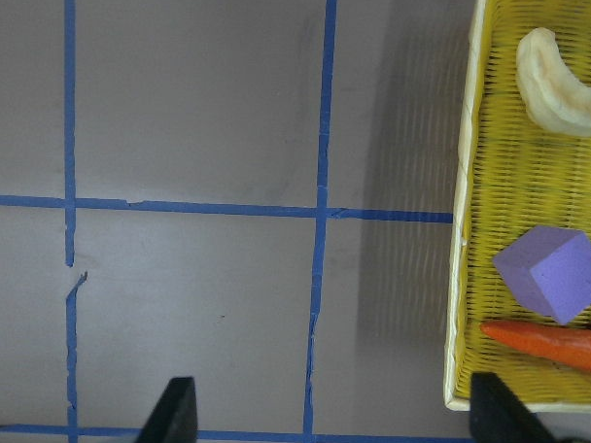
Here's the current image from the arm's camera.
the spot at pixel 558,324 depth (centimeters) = 45.1
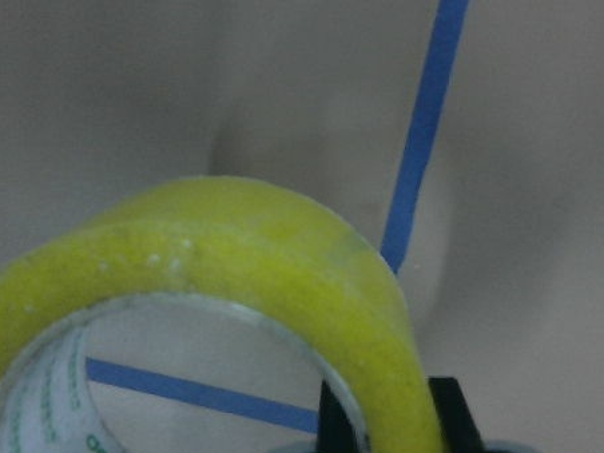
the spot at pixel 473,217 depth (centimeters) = 23.0
